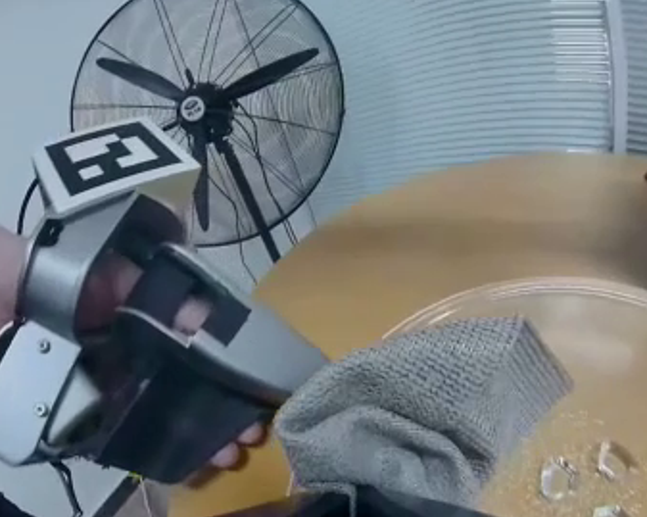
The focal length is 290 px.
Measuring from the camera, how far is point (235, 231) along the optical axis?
97.2 cm

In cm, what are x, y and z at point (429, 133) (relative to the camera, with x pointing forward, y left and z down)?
(86.0, -30.5, -38.9)

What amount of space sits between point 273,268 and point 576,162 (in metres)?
0.592

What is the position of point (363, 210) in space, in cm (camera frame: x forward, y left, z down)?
(47.0, -6.2, -7.7)

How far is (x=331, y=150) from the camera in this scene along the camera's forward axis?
0.846 m

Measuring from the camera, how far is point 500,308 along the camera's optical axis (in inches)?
6.49

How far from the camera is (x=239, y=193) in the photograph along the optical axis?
0.952 meters

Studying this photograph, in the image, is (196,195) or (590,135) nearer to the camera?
(590,135)

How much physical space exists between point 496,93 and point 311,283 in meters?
0.760

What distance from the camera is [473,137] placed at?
2.553 ft

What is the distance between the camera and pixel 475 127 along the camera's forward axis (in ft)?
2.502

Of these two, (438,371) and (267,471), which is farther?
(267,471)

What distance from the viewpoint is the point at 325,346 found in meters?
0.200

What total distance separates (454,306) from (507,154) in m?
0.757

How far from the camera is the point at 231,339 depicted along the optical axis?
0.341 ft

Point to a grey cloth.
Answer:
(419, 404)

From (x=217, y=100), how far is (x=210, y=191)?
26.1 cm

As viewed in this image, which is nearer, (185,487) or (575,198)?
(185,487)
